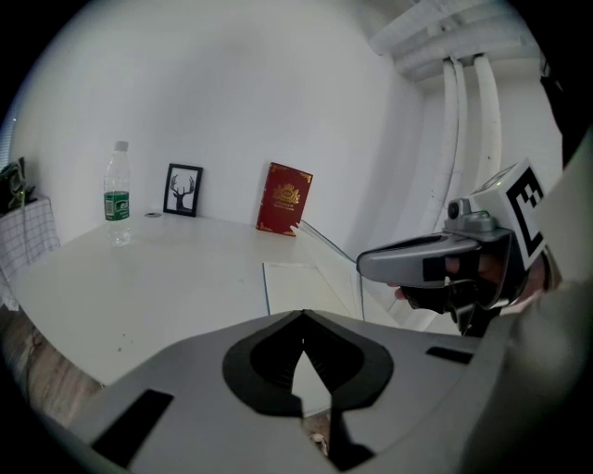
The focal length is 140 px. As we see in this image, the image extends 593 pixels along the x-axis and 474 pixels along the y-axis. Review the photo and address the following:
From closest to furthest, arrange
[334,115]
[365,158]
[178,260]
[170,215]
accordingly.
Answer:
1. [178,260]
2. [170,215]
3. [334,115]
4. [365,158]

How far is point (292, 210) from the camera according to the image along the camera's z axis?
0.565 metres

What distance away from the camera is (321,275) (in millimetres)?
349

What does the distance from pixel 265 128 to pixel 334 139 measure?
11.74 inches

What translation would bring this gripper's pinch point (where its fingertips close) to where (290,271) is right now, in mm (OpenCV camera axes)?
(-26, 27, 220)

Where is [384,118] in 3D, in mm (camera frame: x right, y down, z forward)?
(466, -641, 540)

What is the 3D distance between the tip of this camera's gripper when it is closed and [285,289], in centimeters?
16.8

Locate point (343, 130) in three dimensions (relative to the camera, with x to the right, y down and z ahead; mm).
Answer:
(206, -495, 528)

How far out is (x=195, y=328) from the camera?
137mm

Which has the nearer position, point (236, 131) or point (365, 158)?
point (236, 131)

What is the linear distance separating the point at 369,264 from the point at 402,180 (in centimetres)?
88.3

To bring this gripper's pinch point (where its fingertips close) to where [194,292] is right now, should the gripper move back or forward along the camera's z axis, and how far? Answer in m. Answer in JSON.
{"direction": "forward", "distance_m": 0.078}

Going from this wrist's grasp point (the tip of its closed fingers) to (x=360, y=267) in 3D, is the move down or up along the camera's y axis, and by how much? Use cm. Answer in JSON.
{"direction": "up", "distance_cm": 2.6}

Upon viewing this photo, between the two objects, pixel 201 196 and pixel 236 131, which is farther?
pixel 201 196

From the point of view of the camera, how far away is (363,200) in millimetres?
675

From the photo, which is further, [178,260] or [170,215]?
[170,215]

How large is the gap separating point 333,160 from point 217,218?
567 mm

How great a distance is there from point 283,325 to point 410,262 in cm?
10.5

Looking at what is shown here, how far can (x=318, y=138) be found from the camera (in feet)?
1.715

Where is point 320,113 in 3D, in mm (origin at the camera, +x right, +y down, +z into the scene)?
(96, -540, 481)

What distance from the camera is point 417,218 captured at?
67.3cm

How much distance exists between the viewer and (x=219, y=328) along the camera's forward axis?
0.494 feet

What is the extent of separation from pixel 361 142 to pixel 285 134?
0.369 meters

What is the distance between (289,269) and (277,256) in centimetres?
7.0

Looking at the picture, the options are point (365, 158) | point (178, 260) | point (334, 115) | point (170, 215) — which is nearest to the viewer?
point (178, 260)

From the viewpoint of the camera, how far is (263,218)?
1.803ft

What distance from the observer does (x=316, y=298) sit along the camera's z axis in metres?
0.262
